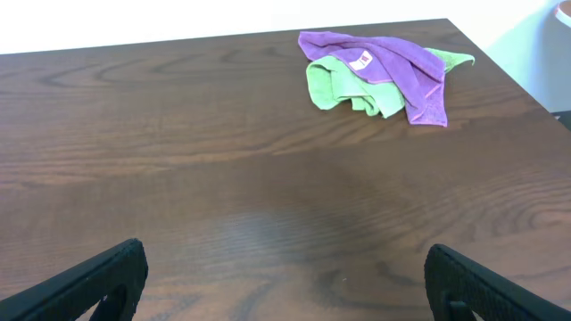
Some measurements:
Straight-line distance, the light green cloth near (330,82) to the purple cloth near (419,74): 149 millimetres.
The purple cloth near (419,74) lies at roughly 484 millimetres from the camera.
